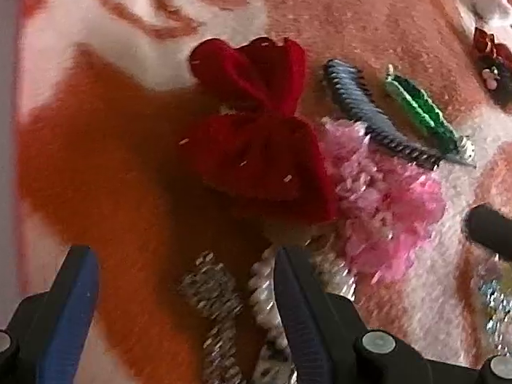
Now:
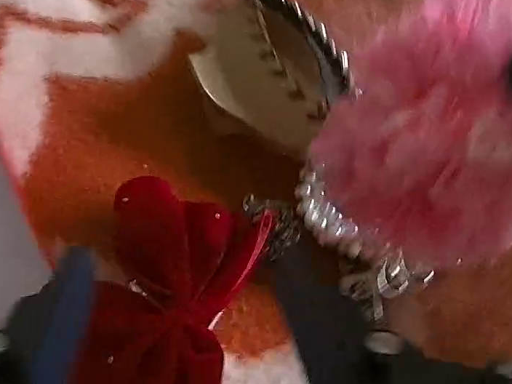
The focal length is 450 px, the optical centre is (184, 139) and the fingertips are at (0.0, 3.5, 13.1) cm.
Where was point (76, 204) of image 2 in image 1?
[57, 177]
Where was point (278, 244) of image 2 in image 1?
[218, 305]
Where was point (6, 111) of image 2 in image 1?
[31, 56]
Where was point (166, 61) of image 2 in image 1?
[190, 92]
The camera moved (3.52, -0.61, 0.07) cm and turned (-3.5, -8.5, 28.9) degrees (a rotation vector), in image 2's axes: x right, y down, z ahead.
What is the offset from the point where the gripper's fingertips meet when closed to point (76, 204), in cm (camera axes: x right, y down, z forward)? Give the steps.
Same point in image 1: (57, 177)
Lens distortion: small
Without the rotation = (57, 177) rotated by (3.5, 8.5, -28.9) degrees = (151, 188)
Parallax in x = 151 - 76 = 75 px
Pixels from centre = 151 - 184 = -33 px
Depth = (focal length * move right - pixels from centre * move ahead) / parallax = (450 * 3.52 - (-33) * 0.07) / 75 = (1584 - (-2.31)) / 75 = 1586.31 / 75 = 21.2 cm
Right of the camera = (x - centre x) * depth / focal length = (76 - 184) * 21.2 / 450 = -5.1 cm
Down from the camera = (y - centre y) * depth / focal length = (204 - 139) * 21.2 / 450 = 3.1 cm
Offset = (right, down, depth) - fingertips = (-5.1, 3.1, 21.2) - (0.0, 3.5, 13.1) = (-5.1, -0.4, 8.1) cm
Would the fingertips close on that exact spot? no
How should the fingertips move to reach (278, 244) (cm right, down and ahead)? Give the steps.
Same point in image 1: (218, 305)
Lens distortion: small
Without the rotation = (218, 305) rotated by (3.5, 8.5, -28.9) degrees = (354, 227)
Parallax in x = 354 - 278 = 76 px
Pixels from centre = 354 - 184 = 170 px
Depth = (focal length * move right - pixels from centre * move ahead) / parallax = (450 * 3.52 - 170 * 0.07) / 76 = (1584 - 11.9) / 76 = 1572.1 / 76 = 20.7 cm
Right of the camera ≈ 4.5 cm
Down from the camera ≈ 5.0 cm
Offset = (right, down, depth) - fingertips = (4.5, 5.0, 20.7) - (0.0, 3.5, 13.1) = (4.5, 1.5, 7.6) cm
Would the fingertips close on that exact spot? no
